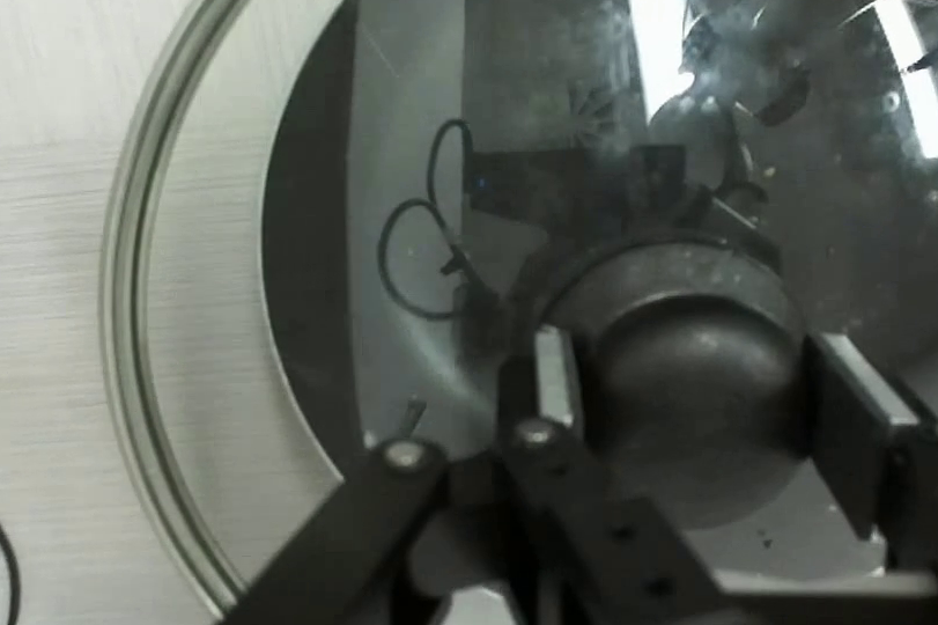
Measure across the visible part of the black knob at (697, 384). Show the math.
Physical size ≈ 5.6 cm
Edges: (651, 245), (741, 516)
Size in the image = √((741 - 651)² + (516 - 245)²) = 286 px
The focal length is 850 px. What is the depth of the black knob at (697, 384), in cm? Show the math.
Depth = focal length × physical size / size in the image = 850 × 5.6 / 286 = 16.6 cm
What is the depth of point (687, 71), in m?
0.20
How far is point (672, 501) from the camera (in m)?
0.16
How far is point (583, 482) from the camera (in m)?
0.11
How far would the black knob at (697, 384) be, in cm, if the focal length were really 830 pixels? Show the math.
Depth = focal length × physical size / size in the image = 830 × 5.6 / 286 = 16.3 cm
